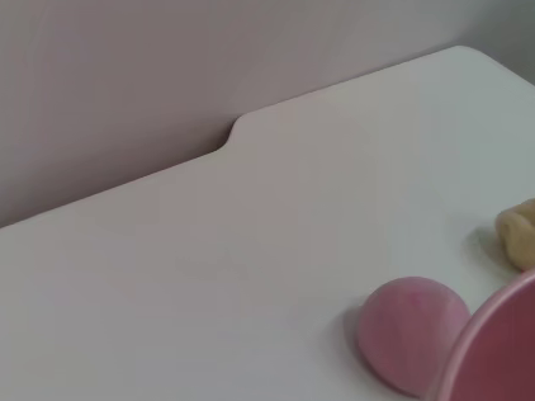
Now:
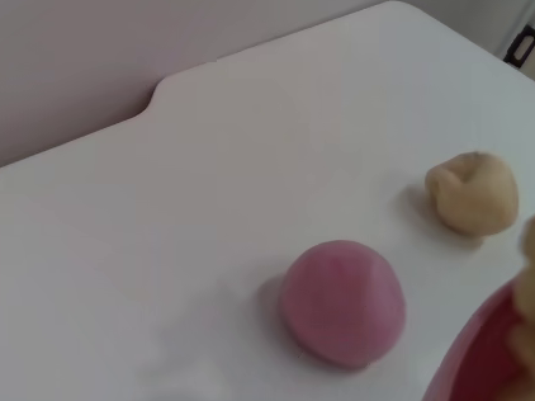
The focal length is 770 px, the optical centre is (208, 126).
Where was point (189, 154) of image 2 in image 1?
[266, 189]
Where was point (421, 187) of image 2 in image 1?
[491, 229]
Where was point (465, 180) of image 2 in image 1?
out of view
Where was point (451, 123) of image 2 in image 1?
[519, 168]
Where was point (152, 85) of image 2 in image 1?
[229, 123]
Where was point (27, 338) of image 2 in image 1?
[123, 354]
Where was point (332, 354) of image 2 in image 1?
[408, 386]
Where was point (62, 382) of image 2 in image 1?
[156, 397]
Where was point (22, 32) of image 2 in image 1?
[120, 71]
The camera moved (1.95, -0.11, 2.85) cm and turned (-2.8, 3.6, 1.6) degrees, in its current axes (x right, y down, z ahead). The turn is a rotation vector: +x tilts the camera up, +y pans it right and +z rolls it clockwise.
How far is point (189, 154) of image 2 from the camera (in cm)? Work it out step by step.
Same point in image 1: (266, 189)
Lens distortion: small
Without the rotation = (266, 189) rotated by (2.8, -3.6, -1.6) degrees = (219, 150)
Disparity in x = 219 - 189 = 30 px
Pixels from centre = 219 - 208 = 11 px
Depth = (focal length * move right - pixels from centre * move ahead) / disparity = (770 * 1.95 - 11 * 2.85) / 30 = (1501.5 - 31.35) / 30 = 1470.15 / 30 = 49.0 cm
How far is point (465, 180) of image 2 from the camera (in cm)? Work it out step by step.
Same point in image 1: out of view, so can't triangulate
Depth by eye ≈ 51.1 cm
